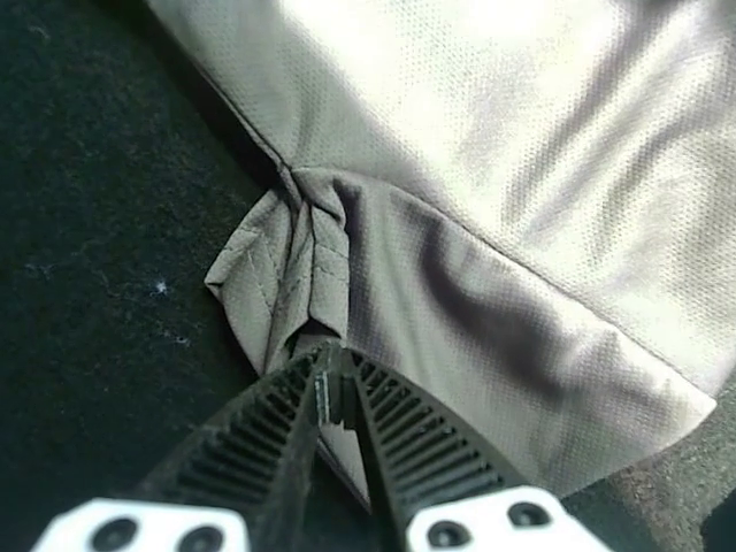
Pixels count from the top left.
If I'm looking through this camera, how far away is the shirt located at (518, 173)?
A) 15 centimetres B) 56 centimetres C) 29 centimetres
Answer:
A
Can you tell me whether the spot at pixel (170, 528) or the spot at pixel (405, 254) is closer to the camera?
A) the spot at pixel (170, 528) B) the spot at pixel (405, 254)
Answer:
A
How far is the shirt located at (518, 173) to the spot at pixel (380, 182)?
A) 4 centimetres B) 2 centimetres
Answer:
A
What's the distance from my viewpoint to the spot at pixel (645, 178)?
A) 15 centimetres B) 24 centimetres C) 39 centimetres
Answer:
A
